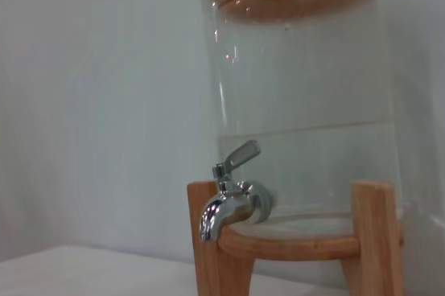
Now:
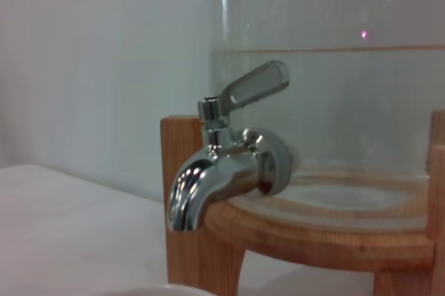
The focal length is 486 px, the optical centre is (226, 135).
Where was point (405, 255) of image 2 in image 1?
[341, 248]
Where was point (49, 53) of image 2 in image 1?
[86, 148]
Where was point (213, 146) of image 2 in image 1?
[223, 192]
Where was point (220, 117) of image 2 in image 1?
[226, 174]
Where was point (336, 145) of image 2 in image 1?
[296, 187]
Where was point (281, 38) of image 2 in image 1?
[257, 126]
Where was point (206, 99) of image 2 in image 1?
[217, 165]
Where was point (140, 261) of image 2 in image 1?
out of view
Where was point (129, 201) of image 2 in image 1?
[158, 263]
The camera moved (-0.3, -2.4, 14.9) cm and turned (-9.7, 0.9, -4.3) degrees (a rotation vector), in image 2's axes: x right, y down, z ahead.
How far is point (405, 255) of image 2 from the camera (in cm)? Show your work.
Match in image 1: (341, 248)
Lens distortion: small
Corrected for the turn = (341, 248) rotated by (9.7, -0.9, 4.3) degrees = (325, 171)
Shift in y = 171 - 255 = -84 px
Pixels from centre = 171 - 135 = 36 px
Depth = (focal length · move down - pixels from centre · move ahead) / shift = (486 · (-2.4) - 36 · 14.9) / (-84) = (-1166.4 - 536.4) / (-84) = -1702.8 / (-84) = 20.3 cm
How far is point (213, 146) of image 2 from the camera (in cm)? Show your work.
Match in image 1: (223, 192)
Lens distortion: small
Corrected for the turn = (223, 192) rotated by (9.7, -0.9, 4.3) degrees = (214, 109)
Shift in y = 109 - 146 = -37 px
Pixels from centre = 109 - 135 = -26 px
Depth = (focal length · move down - pixels from centre · move ahead) / shift = (486 · (-2.4) - (-26) · 14.9) / (-37) = (-1166.4 - (-387.4)) / (-37) = -779 / (-37) = 21.1 cm
